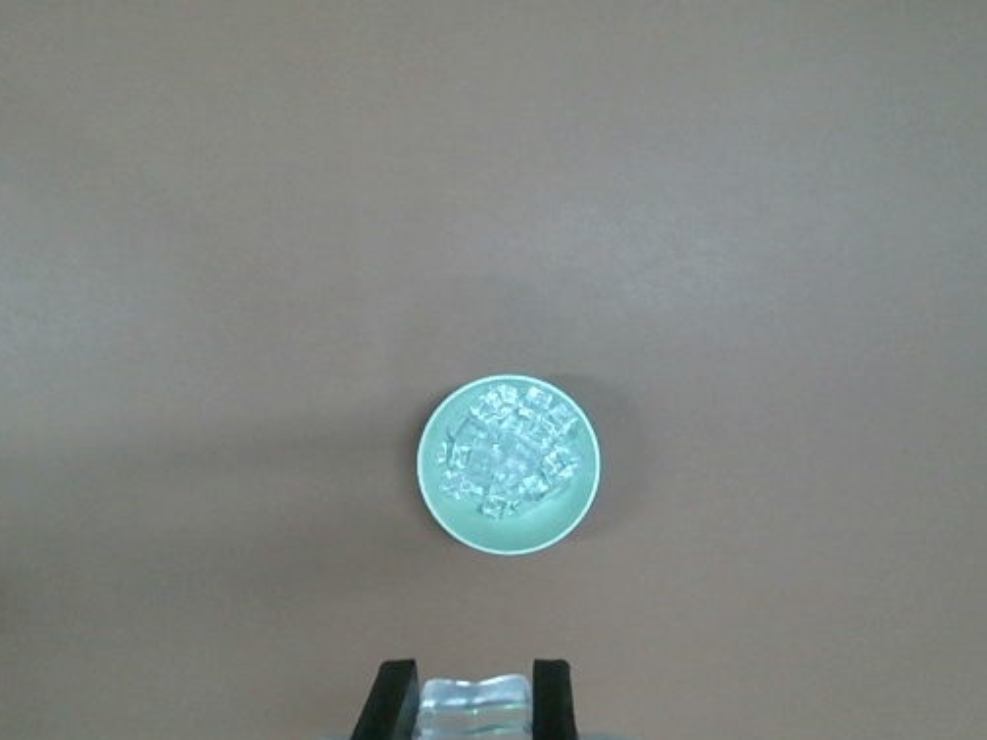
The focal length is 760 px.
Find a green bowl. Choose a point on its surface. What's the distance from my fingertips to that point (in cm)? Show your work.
Where the fingertips would meet: pixel (473, 701), depth ≈ 16.4 cm
Green bowl: pixel (539, 529), depth ≈ 57.8 cm
Ahead = object depth - fingertip depth = 57.8 - 16.4 = 41.4 cm
Right of the fingertips ≈ 2.3 cm
Down from the fingertips ≈ 1.9 cm
Distance = √(ahead² + right² + down²) = √(41.4² + 2.3² + 1.9²) = 41.5 cm
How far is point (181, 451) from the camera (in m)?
0.610
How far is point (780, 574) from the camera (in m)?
0.619
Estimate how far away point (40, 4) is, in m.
0.564
